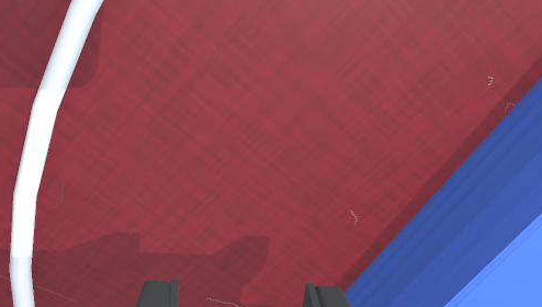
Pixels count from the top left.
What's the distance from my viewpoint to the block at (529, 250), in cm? Its depth is about 10.4 cm.
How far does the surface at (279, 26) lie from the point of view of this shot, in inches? 4.2 in or so.
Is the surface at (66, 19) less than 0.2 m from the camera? yes
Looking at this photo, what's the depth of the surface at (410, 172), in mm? Depth: 126 mm.
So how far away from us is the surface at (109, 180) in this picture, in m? Looks like 0.118 m.
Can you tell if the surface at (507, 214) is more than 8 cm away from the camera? yes
